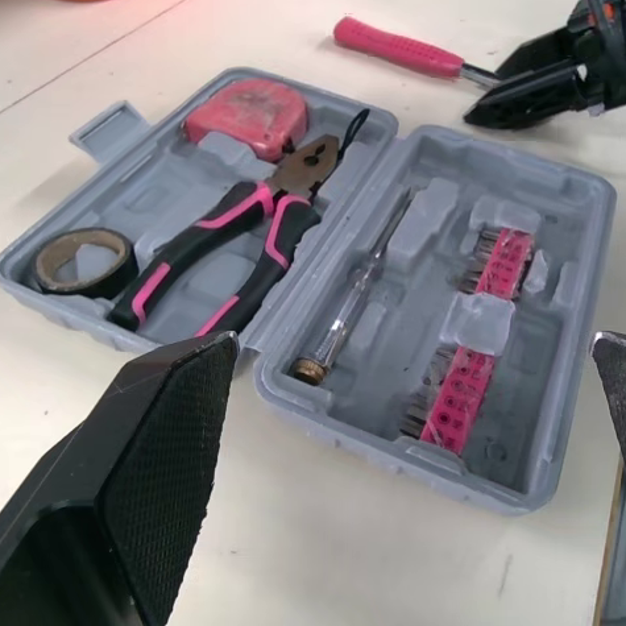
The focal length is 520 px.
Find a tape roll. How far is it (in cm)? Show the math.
Pixel: (58, 251)
Opposite edges: (33, 263), (136, 263)
Span in the image = 136 − 33 = 103 px
Physical span ≈ 4.4 cm
Depth = focal length × physical span / span in the image = 520 × 4.4 / 103 = 22.2 cm
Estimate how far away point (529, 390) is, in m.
0.221
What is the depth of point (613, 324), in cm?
25.3
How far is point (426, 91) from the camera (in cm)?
36.5
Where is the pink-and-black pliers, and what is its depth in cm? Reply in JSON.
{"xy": [284, 197], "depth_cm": 26.7}
